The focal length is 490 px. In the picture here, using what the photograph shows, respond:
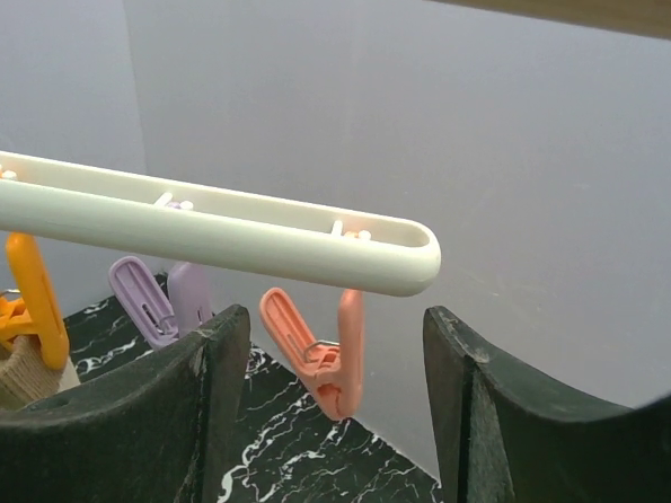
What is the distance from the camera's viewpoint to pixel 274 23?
51.4 cm

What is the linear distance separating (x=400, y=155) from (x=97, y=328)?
0.551 m

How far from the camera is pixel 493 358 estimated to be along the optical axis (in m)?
0.096

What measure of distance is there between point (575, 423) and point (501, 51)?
0.387m

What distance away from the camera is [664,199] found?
0.333 meters

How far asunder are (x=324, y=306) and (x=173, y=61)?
372mm

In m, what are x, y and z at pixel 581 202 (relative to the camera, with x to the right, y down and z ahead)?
(0.193, -0.038, 0.373)

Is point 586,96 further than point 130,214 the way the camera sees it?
Yes

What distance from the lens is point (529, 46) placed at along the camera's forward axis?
1.182 feet

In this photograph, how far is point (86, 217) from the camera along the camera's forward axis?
131 mm

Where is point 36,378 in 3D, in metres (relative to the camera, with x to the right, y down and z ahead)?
(-0.107, 0.045, 0.178)

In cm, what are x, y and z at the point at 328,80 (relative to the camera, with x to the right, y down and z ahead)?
(-0.6, -17.2, 49.5)

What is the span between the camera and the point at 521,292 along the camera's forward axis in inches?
17.11

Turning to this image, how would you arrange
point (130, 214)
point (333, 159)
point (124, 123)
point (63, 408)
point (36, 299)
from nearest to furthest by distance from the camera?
1. point (63, 408)
2. point (130, 214)
3. point (36, 299)
4. point (333, 159)
5. point (124, 123)

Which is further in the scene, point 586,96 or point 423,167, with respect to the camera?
point 423,167

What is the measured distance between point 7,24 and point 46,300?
1.845 ft

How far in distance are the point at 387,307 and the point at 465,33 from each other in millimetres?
292

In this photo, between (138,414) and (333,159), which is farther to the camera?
(333,159)

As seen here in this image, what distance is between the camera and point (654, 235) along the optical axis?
1.131ft

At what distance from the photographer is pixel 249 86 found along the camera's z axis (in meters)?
0.570

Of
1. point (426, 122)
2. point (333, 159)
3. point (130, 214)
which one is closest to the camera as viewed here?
point (130, 214)

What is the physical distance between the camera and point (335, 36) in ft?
1.546

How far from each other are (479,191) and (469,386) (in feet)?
1.197
